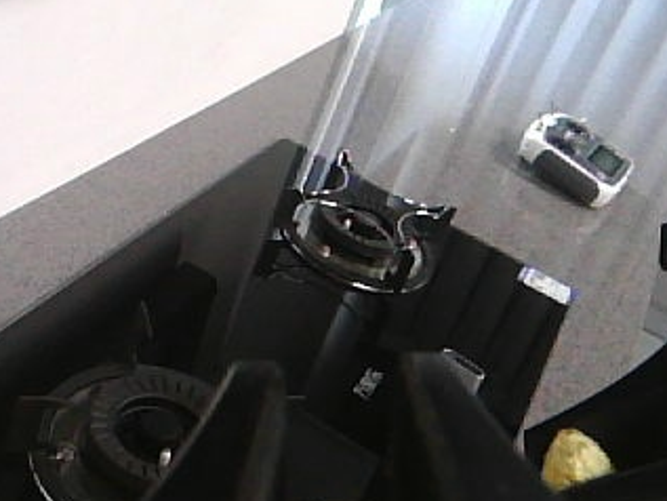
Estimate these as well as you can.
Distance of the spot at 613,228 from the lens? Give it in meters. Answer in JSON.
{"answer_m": 1.37}
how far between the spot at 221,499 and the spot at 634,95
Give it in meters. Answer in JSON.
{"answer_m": 1.96}
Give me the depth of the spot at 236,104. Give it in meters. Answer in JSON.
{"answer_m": 1.28}
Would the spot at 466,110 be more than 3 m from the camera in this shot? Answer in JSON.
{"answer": false}
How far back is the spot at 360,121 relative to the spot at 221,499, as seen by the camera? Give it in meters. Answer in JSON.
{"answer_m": 1.29}
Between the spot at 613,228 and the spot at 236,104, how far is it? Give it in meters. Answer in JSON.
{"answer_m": 0.52}
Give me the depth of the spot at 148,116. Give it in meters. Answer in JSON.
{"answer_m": 1.10}
